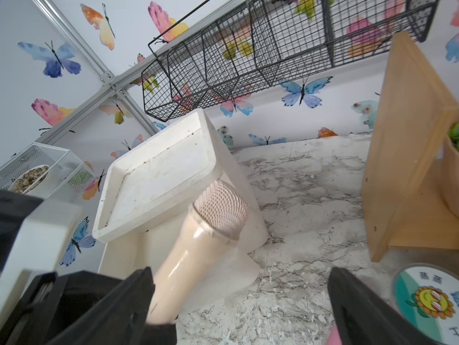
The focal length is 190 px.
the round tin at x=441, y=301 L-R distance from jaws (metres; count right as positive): +0.241
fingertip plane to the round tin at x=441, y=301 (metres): 0.078
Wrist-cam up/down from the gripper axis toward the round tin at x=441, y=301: down
